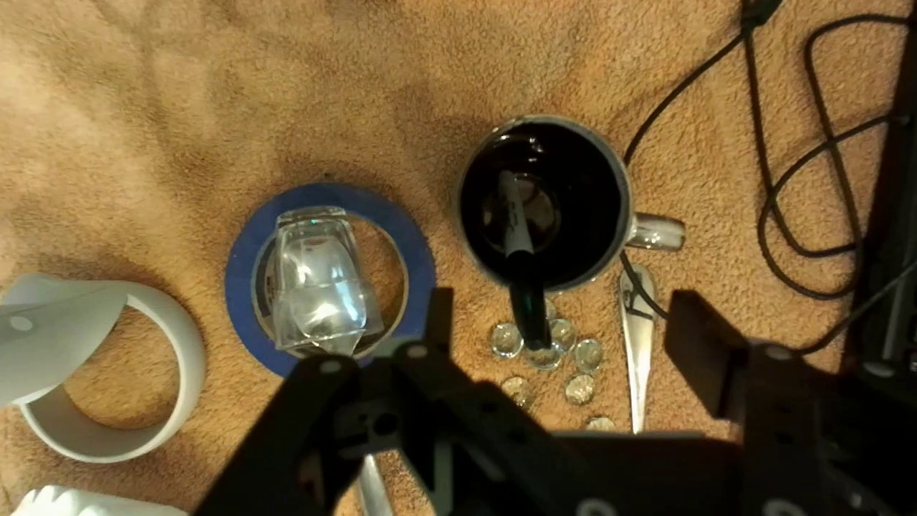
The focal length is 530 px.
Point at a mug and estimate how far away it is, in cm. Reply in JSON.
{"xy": [564, 165], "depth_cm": 25.2}
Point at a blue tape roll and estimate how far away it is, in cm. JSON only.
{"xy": [361, 201], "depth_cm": 27.1}
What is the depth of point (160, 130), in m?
0.293
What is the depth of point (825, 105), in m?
0.292
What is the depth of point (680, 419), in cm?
29.8
